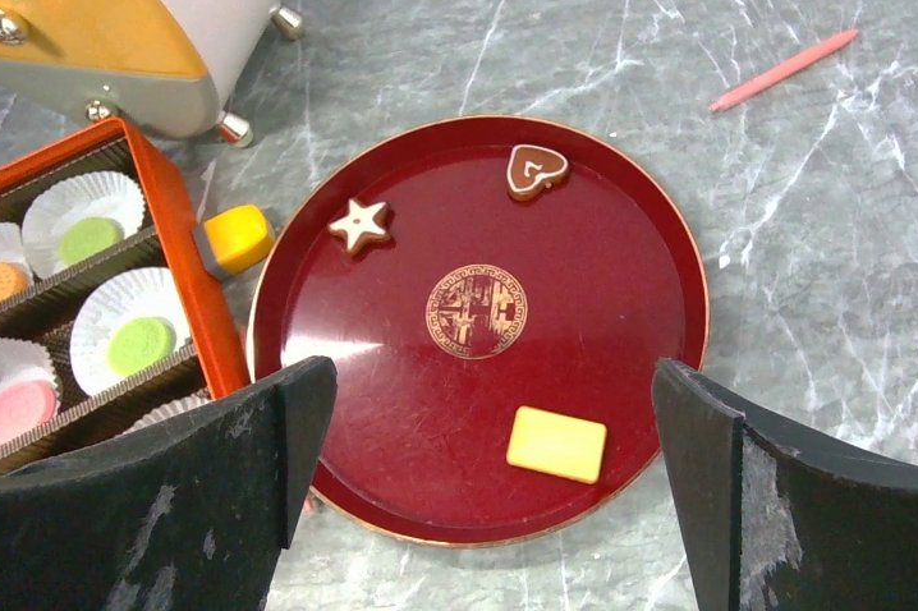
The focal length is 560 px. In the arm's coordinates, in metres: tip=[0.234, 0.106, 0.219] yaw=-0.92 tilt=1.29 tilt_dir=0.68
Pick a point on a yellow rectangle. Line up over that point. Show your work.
Yellow rectangle: pixel (556, 442)
Where the gripper would land: (549, 468)
Error right in the image ≈ 0.005 m
Error up in the image ≈ 0.014 m
Image right, in the arm's axes = (cos(yaw), sin(yaw)) = (cos(-0.92), sin(-0.92)) = (0.606, -0.796)
Image up, in the arm's axes = (-sin(yaw), cos(yaw)) = (0.796, 0.606)
Move = error right · image right + error up · image up = 0.005 · (0.606, -0.796) + 0.014 · (0.796, 0.606) = (0.014, 0.005) m
Target = tip + move = (0.234, 0.106) + (0.014, 0.005) = (0.248, 0.111) m
Length of the move = √(0.014² + 0.005²) = 0.015 m
Lined up before moving (within 0.02 m)? 0.015 < 0.02, so yes
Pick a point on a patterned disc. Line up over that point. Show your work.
Patterned disc: pixel (477, 311)
Where the gripper would land: (549, 468)
Error right in the image ≈ -0.048 m
Error up in the image ≈ 0.107 m
Image right, in the arm's axes = (cos(yaw), sin(yaw)) = (cos(-0.92), sin(-0.92)) = (0.606, -0.796)
Image up, in the arm's axes = (-sin(yaw), cos(yaw)) = (0.796, 0.606)
Move = error right · image right + error up · image up = -0.048 · (0.606, -0.796) + 0.107 · (0.796, 0.606) = (0.056, 0.103) m
Target = tip + move = (0.234, 0.106) + (0.056, 0.103) = (0.290, 0.209) m
Length of the move = √(0.056² + 0.103²) = 0.117 m
Lined up before moving (within 0.02 m)? 0.117 ≥ 0.02, so no
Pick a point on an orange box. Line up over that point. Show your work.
Orange box: pixel (194, 285)
Where the gripper would land: (549, 468)
Error right in the image ≈ -0.231 m
Error up in the image ≈ 0.116 m
Image right, in the arm's axes = (cos(yaw), sin(yaw)) = (cos(-0.92), sin(-0.92)) = (0.606, -0.796)
Image up, in the arm's axes = (-sin(yaw), cos(yaw)) = (0.796, 0.606)
Move = error right · image right + error up · image up = -0.231 · (0.606, -0.796) + 0.116 · (0.796, 0.606) = (-0.048, 0.254) m
Target = tip + move = (0.234, 0.106) + (-0.048, 0.254) = (0.186, 0.360) m
Length of the move = √((-0.048)² + 0.254²) = 0.258 m
Lined up before moving (within 0.02 m)? 0.258 ≥ 0.02, so no
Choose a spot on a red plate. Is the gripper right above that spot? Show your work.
Red plate: pixel (628, 292)
Where the gripper would land: (549, 468)
Error right in the image ≈ 0.056 m
Error up in the image ≈ 0.116 m
Image right, in the arm's axes = (cos(yaw), sin(yaw)) = (cos(-0.92), sin(-0.92)) = (0.606, -0.796)
Image up, in the arm's axes = (-sin(yaw), cos(yaw)) = (0.796, 0.606)
Move = error right · image right + error up · image up = 0.056 · (0.606, -0.796) + 0.116 · (0.796, 0.606) = (0.126, 0.026) m
Target = tip + move = (0.234, 0.106) + (0.126, 0.026) = (0.360, 0.132) m
Length of the move = √(0.126² + 0.026²) = 0.129 m
Lined up (within 0.02 m)? 0.129 ≥ 0.02, so no
